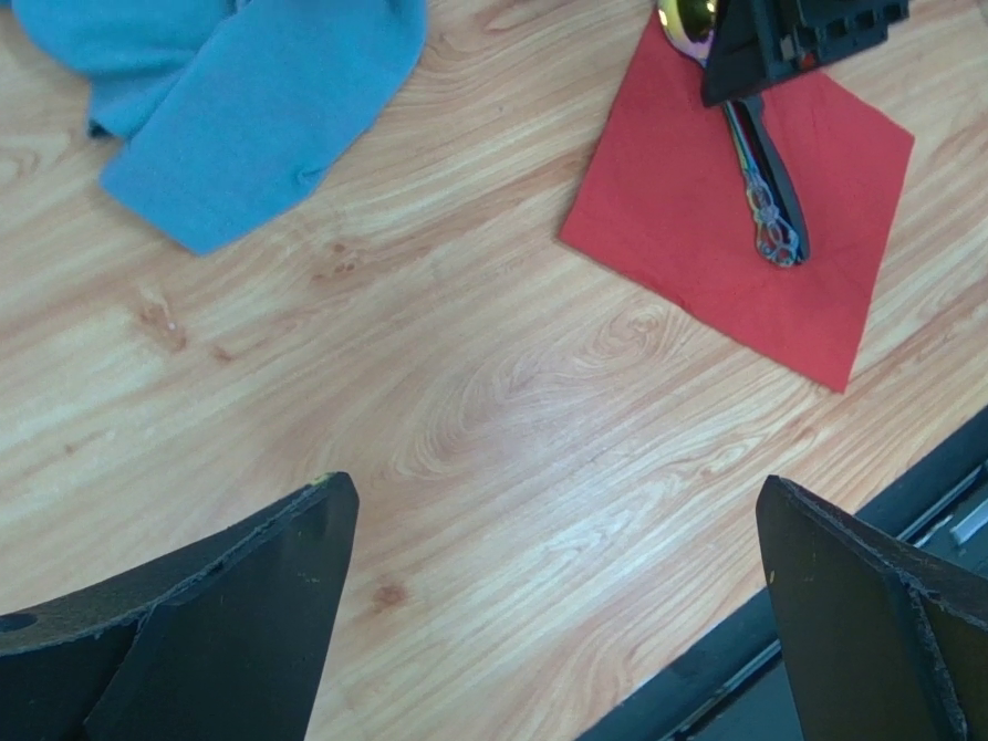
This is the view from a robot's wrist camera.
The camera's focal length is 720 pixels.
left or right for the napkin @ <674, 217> right
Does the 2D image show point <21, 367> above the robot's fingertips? yes
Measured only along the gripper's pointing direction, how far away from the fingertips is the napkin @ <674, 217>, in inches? 10.9
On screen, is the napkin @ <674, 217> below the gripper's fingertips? no
